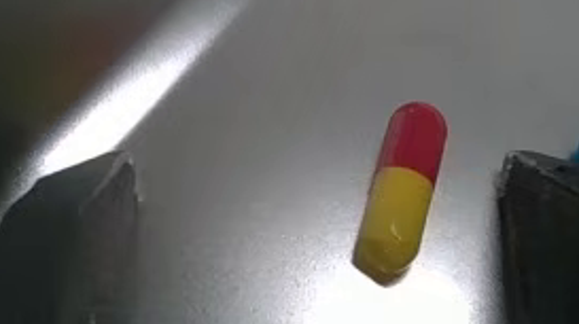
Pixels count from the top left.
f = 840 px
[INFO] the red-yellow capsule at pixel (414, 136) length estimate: 2.3 centimeters
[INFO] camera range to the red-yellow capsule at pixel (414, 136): 10.5 centimeters
